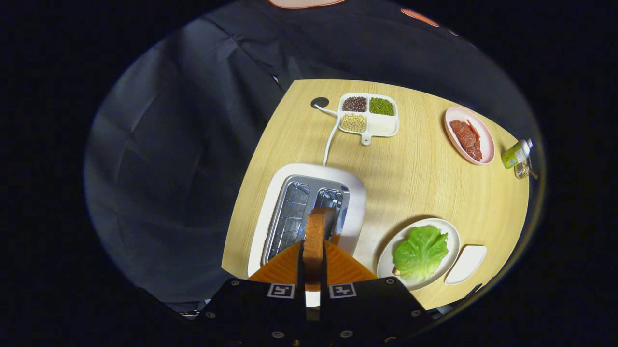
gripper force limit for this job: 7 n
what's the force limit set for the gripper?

the gripper force limit is 7 n.

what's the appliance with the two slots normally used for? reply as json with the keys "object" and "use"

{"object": "toaster", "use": "toasting slices of bread"}

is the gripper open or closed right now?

it's closed around a brown slice that looks like bread.

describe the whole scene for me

a gripper with orange fingers is over a light wood table, next to a white and silver toaster. around it are a plate of green lettuce, a pink-rimmed dish with reddish meat-like food, and a divided white tray of small beans or grains. dark fabric hangs around the table.

What margin of depth does the tabletop near (410, 179) have over the bread slice near (315, 236)?

7.3 inches

